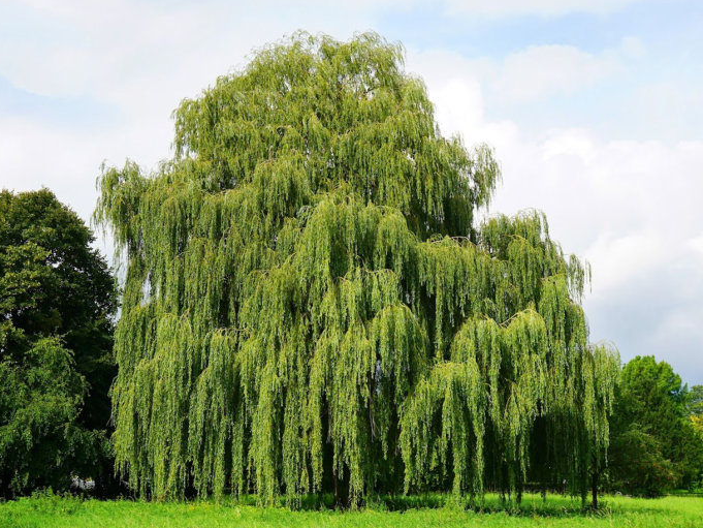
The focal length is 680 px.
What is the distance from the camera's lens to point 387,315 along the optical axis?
1491 cm

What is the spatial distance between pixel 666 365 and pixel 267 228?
45658mm

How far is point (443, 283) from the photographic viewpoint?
54.4 feet

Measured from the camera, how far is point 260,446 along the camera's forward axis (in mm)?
15164

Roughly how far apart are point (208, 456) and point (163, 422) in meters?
1.53

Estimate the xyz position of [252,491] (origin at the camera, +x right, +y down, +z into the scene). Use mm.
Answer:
(-2660, 6095, 18260)

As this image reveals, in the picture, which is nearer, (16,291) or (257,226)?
(257,226)

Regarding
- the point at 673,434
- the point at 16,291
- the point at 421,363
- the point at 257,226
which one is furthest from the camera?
the point at 673,434

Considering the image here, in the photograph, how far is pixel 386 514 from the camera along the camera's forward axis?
15375 millimetres

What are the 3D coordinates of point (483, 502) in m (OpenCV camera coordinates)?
(3.10, 5.60, 16.08)

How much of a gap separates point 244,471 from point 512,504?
270 inches

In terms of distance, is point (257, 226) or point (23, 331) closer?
point (257, 226)

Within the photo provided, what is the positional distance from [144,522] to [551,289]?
10.7 meters

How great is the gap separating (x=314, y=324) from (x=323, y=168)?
5040 millimetres

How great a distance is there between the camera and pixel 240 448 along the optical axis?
1600cm

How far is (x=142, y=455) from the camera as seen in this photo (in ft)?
58.6

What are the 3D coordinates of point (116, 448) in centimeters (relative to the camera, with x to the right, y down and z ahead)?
(-641, 503, 1846)

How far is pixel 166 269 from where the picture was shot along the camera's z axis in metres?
18.4

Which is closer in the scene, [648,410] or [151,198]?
[151,198]

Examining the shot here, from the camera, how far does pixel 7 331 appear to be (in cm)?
2209

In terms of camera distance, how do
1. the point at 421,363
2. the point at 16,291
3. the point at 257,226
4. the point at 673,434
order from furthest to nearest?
the point at 673,434
the point at 16,291
the point at 257,226
the point at 421,363

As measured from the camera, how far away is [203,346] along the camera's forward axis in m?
16.8

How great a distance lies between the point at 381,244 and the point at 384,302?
61.2 inches
